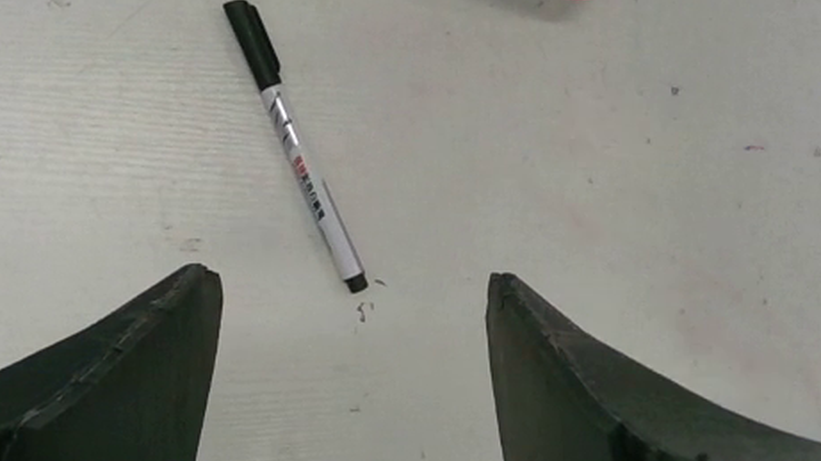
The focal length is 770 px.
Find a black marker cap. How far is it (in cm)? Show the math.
Location: (244, 20)
Opposite edges: (236, 0), (273, 85)
Span in pixels = √((273 - 236)² + (85 - 0)²) = 93 px
Physical span ≈ 4.1 cm
Distance from the camera = focal length × physical span / span in pixels = 770 × 4.1 / 93 = 33.9 cm
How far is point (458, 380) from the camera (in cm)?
36.5
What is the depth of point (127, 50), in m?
0.339
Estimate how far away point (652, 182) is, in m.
0.395
